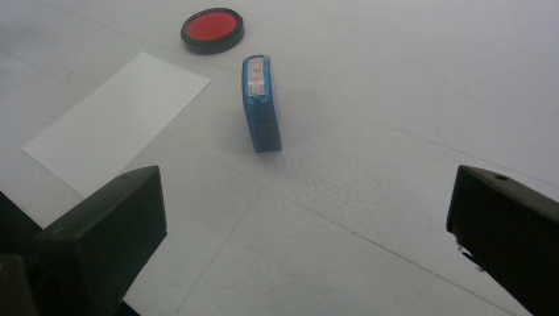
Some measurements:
What does the small blue block at (x=261, y=103) measure lengthwise in mm? Digits only. Answer: 71
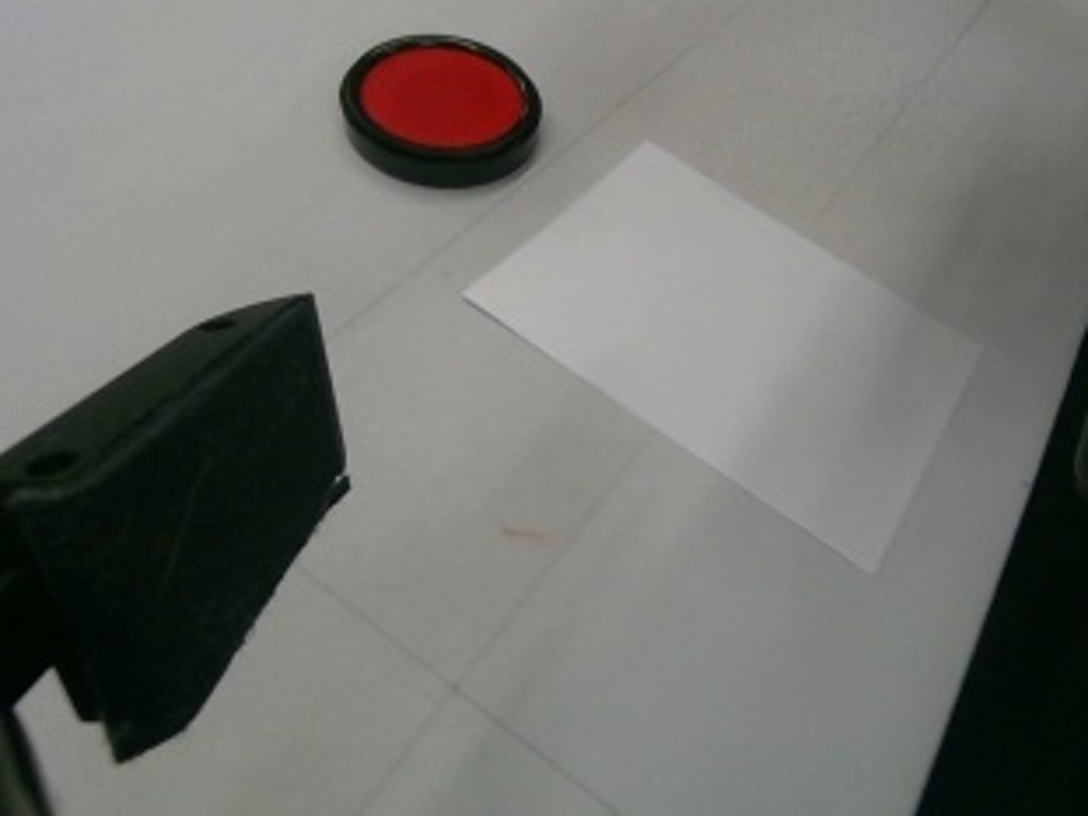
What does the paper at (x=739, y=344) measure lengthwise in mm? Digits only. Answer: 147
